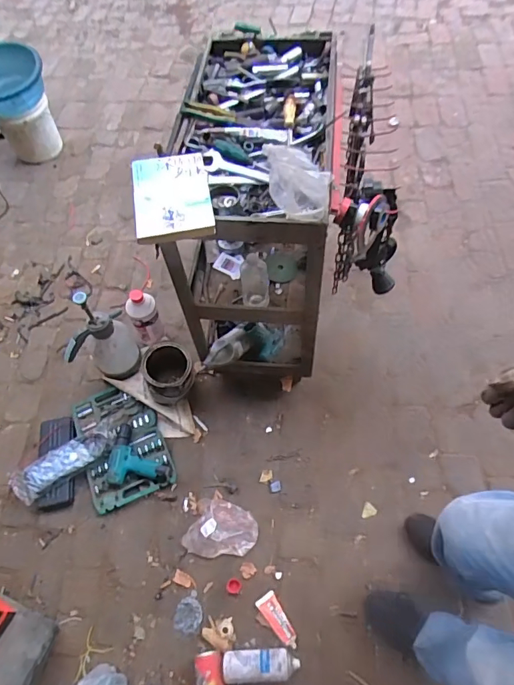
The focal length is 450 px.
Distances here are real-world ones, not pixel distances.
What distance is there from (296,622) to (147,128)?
5.995 ft

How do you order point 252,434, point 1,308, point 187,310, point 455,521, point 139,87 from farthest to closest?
1. point 139,87
2. point 1,308
3. point 252,434
4. point 187,310
5. point 455,521

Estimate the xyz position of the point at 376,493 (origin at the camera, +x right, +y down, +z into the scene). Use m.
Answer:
(0.347, 0.436, 1.291)

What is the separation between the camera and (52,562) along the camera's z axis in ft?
4.023

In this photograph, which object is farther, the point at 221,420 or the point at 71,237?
the point at 71,237

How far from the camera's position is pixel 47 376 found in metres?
1.469

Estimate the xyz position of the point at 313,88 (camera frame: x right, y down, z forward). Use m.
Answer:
(0.134, -0.603, 1.058)

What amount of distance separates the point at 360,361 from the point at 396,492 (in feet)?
1.392

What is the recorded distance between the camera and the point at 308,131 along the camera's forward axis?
0.980 metres

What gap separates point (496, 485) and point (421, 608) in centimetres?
40.9

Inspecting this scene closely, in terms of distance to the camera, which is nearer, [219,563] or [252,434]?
[219,563]

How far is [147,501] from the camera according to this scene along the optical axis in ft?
4.239

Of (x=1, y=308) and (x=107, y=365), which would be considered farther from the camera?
(x=1, y=308)

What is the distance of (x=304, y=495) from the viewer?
1.300 m

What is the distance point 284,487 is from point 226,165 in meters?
0.890

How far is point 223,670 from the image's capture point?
3.500 feet

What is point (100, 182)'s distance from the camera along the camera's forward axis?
5.828 ft

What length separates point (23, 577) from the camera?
1.207 meters

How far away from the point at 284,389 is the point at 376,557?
1.752 feet

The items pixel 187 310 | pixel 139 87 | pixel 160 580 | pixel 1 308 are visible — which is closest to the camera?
pixel 187 310

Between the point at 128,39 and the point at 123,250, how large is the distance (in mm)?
1020

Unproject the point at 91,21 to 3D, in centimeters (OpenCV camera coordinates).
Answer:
(-72.6, -141.3, 196.0)

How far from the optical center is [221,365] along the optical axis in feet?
4.166
